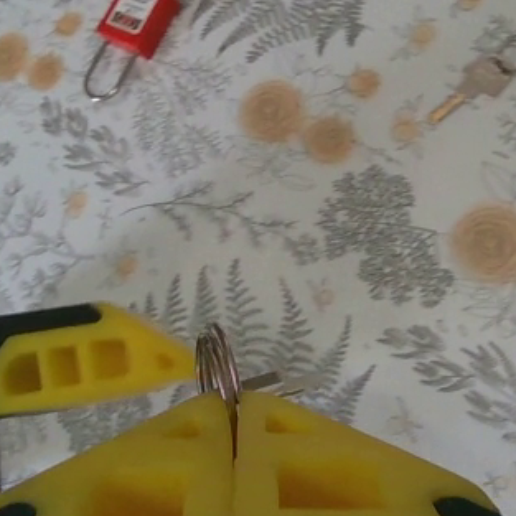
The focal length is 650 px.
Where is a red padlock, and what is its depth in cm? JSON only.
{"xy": [137, 20], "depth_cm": 42.2}
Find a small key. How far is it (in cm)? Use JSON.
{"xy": [488, 75], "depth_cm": 35.4}
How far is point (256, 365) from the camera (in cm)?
35.5
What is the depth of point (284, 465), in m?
0.071
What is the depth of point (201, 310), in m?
0.375
